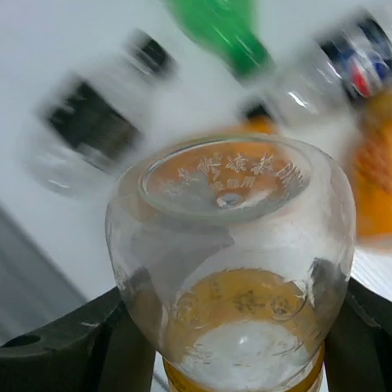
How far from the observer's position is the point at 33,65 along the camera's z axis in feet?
1.141

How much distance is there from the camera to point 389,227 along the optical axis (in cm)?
23.0

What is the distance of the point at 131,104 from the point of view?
0.332m

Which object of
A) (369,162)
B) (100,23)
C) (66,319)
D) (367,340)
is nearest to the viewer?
(367,340)

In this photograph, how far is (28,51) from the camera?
1.147 feet

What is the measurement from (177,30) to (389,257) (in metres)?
0.259

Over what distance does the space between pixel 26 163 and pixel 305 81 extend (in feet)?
0.783

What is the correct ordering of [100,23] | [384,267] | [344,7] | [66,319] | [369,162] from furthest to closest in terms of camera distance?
[100,23]
[344,7]
[384,267]
[369,162]
[66,319]

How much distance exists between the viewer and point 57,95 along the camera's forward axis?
0.342 meters

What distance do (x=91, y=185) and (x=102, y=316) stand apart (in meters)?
0.250

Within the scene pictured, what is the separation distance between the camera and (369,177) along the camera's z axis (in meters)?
0.250

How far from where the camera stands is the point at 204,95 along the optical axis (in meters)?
0.324

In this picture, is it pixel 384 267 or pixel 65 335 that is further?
pixel 384 267

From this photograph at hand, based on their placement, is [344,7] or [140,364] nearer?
[140,364]

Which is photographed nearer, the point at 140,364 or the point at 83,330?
the point at 83,330

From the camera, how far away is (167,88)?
0.329 meters

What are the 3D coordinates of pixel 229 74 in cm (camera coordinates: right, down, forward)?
(2.9, -10.2, 32.2)

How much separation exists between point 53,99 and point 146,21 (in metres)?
0.103

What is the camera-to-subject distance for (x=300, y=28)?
31.7 centimetres

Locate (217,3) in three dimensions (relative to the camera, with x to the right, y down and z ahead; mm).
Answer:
(17, -145, 291)

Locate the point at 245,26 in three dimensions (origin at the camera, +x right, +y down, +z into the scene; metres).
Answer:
(0.039, -0.131, 0.297)

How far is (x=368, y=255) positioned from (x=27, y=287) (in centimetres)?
28.3

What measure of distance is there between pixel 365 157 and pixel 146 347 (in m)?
0.208
